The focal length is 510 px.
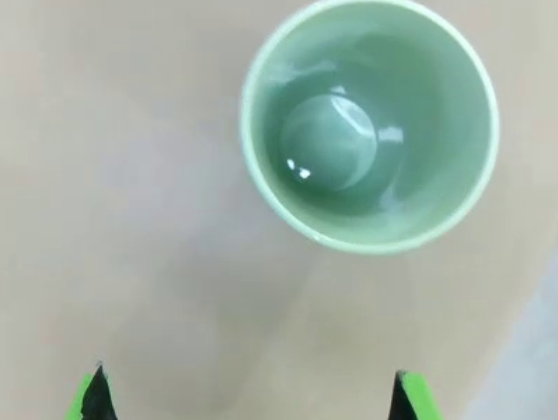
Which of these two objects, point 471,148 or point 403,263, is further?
point 403,263

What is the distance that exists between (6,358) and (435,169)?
32.6 centimetres

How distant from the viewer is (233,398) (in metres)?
0.338

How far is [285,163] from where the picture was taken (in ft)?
1.050

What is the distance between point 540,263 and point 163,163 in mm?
270

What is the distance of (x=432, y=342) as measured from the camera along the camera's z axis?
1.096ft

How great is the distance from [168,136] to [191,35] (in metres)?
0.068

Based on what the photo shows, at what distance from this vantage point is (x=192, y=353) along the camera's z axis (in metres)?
0.335

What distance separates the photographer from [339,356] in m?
0.335

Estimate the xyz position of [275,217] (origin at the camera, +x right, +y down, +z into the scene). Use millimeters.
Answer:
(-2, 4, 325)

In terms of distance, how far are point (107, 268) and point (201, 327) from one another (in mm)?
75

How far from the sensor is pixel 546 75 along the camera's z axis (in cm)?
31.8

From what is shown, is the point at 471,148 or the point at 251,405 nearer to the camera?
the point at 471,148

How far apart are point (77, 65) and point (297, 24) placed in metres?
0.213

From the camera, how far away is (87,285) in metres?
0.330

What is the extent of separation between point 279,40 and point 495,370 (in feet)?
4.430

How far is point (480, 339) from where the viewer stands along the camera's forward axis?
33.4cm

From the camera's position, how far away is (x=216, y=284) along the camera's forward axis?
1.084ft

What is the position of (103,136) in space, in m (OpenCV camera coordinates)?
(-0.116, -0.049, 0.321)

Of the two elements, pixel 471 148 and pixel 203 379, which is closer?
pixel 471 148

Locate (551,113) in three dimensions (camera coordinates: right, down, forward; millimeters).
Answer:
(192, -70, 320)
